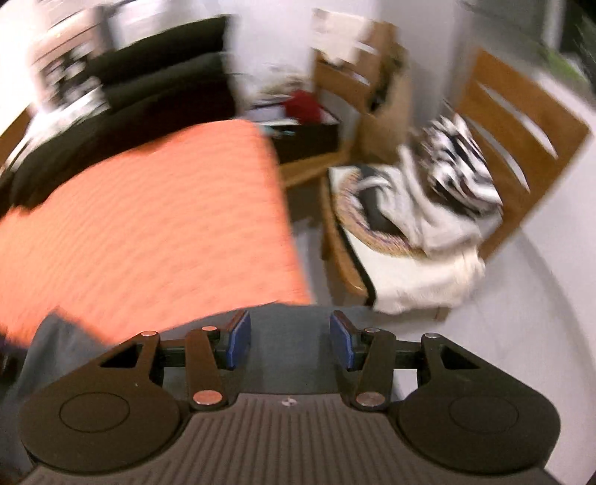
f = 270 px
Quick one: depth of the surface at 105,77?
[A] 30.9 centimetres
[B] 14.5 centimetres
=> [A]
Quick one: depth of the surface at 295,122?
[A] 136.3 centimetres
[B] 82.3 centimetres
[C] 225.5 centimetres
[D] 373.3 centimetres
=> [B]
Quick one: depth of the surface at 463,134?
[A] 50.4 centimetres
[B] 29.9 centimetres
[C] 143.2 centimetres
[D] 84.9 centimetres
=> [A]
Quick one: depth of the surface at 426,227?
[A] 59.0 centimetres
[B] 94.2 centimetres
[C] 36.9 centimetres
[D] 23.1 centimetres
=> [A]
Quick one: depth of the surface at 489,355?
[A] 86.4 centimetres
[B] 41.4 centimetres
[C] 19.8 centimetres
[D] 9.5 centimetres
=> [A]
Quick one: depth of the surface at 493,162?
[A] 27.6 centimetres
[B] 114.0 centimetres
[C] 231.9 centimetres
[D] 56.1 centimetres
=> [D]
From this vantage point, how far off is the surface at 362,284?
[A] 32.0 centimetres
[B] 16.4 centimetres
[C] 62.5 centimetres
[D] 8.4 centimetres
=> [C]
